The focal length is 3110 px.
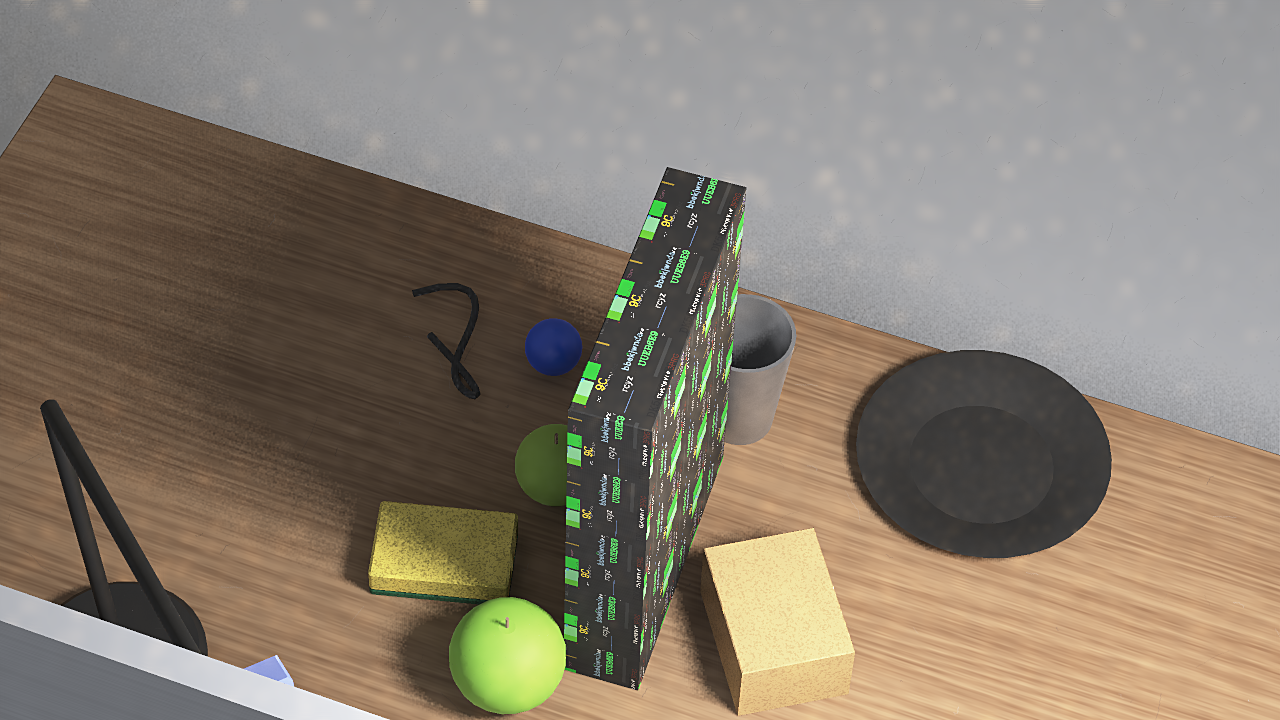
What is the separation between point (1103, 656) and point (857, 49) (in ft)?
4.24

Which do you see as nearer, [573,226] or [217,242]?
[217,242]

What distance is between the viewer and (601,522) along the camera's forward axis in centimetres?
200.7

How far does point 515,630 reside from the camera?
2098mm

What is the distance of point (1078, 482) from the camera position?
7.417 feet

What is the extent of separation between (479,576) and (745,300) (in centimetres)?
27.8

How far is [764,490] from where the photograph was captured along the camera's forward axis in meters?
2.26

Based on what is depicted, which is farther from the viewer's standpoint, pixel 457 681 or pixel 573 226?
pixel 573 226

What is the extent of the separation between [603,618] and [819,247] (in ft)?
3.76

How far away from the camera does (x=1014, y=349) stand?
3113 mm

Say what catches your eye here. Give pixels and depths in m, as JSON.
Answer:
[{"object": "sponge", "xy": [442, 553], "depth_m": 2.190}, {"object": "box", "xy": [650, 426], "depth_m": 1.914}]

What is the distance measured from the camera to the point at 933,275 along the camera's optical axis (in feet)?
10.39

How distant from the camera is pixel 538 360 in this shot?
7.528 feet

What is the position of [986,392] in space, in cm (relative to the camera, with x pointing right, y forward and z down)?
(25.8, 231.3, 2.4)

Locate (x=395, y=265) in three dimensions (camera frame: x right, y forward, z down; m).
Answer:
(-0.187, 2.380, -0.072)

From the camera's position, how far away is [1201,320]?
10.310 ft

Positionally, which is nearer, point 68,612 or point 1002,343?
point 68,612

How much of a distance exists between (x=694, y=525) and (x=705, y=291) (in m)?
0.29
